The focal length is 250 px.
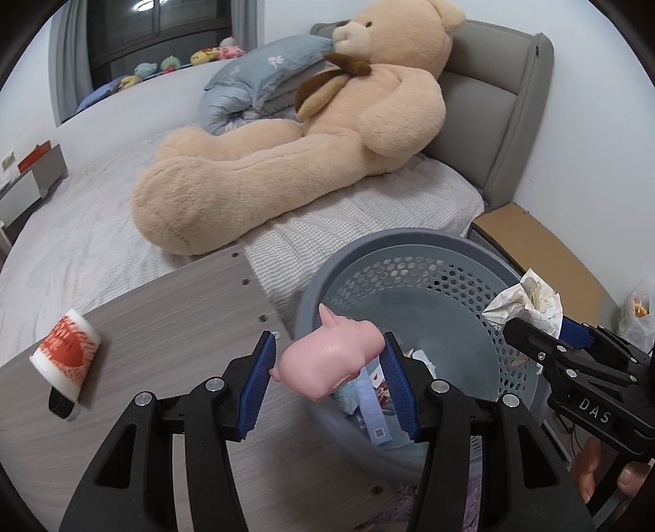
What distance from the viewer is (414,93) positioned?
16.89 inches

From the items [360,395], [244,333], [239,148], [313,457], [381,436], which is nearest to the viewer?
[313,457]

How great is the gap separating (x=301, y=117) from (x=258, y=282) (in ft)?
1.93

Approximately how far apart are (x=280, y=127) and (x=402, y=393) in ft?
2.49

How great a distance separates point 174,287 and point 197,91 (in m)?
1.54

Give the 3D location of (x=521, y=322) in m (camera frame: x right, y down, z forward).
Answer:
(0.123, 0.031, 0.122)

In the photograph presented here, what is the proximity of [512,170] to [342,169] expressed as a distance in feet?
2.00

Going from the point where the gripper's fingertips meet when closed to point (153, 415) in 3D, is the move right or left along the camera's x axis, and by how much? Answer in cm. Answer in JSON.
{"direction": "left", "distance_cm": 5.4}

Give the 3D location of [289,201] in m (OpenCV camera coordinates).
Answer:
(-0.075, -0.141, 0.469)

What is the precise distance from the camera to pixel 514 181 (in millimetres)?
675

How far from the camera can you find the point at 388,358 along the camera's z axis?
10.0cm

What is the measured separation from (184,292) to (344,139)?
482 mm

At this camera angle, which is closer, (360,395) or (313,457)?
(313,457)

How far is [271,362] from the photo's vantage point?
109mm

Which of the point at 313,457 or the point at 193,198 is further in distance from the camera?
the point at 193,198

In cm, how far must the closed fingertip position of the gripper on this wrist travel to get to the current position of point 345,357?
3.8

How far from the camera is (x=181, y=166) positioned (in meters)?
0.30

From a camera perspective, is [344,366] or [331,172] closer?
[344,366]

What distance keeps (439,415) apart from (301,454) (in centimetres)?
13.4

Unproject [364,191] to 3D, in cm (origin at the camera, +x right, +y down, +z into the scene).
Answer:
(8.9, -20.4, 59.0)

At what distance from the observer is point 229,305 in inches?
9.28

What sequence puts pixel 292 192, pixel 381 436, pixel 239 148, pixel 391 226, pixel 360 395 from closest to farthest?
pixel 381 436, pixel 360 395, pixel 292 192, pixel 391 226, pixel 239 148

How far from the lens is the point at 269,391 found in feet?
0.60

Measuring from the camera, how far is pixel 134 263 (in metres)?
0.40

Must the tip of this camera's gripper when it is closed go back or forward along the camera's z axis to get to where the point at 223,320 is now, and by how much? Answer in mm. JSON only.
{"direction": "forward", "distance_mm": 93}

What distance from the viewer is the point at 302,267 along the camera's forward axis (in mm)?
431

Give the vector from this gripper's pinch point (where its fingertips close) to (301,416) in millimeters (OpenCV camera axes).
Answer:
(-20, 74, 39)
